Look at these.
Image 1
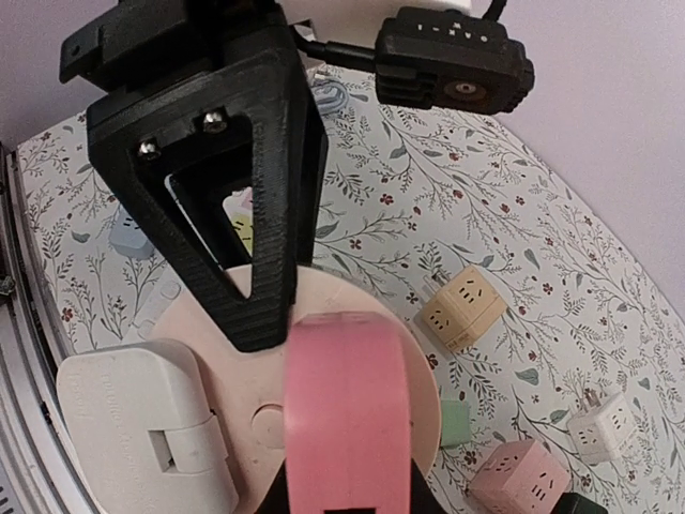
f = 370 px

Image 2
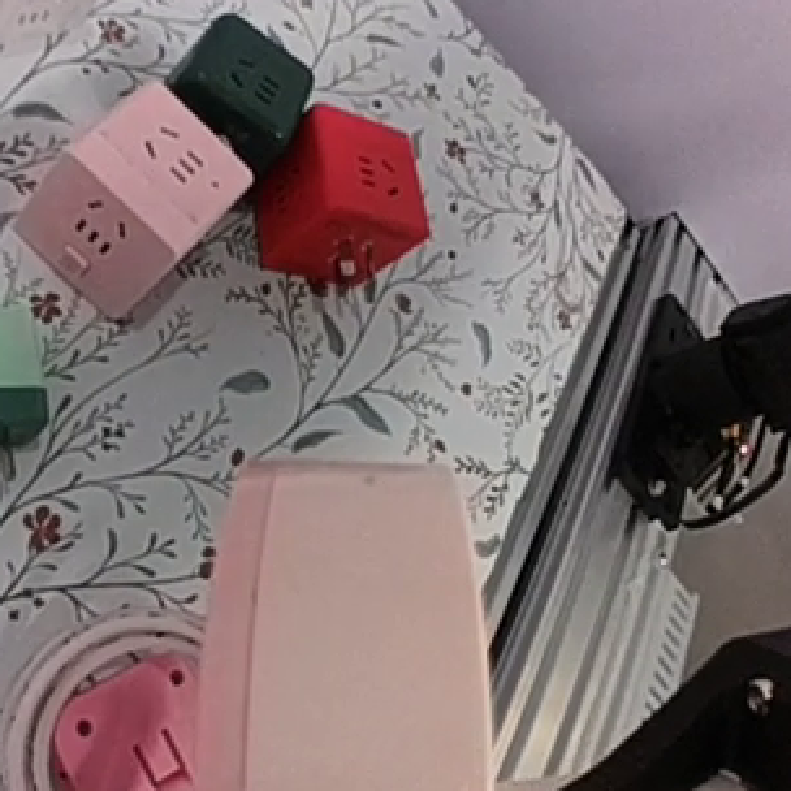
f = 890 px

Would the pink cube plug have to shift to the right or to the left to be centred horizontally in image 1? Left.
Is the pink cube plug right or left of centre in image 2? Left.
